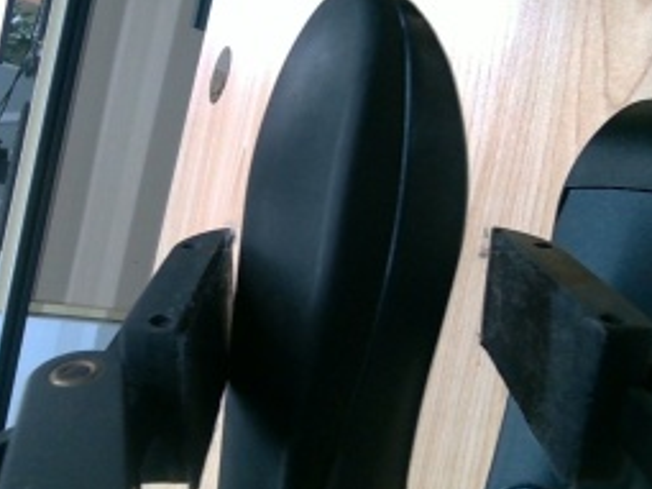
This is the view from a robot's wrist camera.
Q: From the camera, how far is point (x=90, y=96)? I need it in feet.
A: 5
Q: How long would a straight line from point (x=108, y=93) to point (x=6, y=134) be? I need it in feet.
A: 2
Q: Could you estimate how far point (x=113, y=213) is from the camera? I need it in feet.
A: 5
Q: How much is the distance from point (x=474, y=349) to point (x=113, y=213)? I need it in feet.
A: 5
